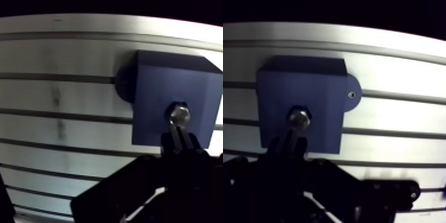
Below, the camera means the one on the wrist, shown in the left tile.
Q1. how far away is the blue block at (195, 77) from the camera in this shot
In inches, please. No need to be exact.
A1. 7 in

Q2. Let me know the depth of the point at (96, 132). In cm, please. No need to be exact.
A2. 29 cm

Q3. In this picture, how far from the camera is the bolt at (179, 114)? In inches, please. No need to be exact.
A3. 7 in

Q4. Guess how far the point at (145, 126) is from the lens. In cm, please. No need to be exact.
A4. 20 cm

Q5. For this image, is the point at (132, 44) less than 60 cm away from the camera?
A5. yes

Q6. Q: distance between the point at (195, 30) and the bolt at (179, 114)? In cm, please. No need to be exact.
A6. 10 cm

